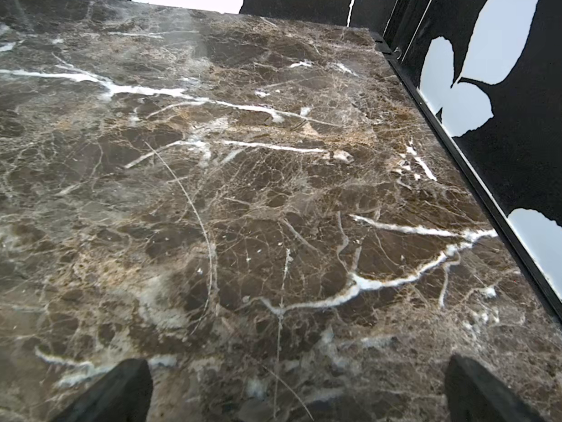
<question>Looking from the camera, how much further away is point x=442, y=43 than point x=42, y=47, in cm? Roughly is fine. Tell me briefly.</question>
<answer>Close to 12 cm.</answer>
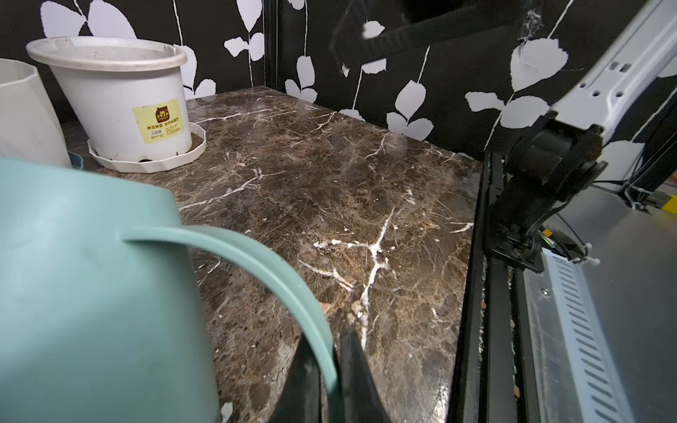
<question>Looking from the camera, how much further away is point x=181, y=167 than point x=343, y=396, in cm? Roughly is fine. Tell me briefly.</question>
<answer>Close to 32 cm.</answer>
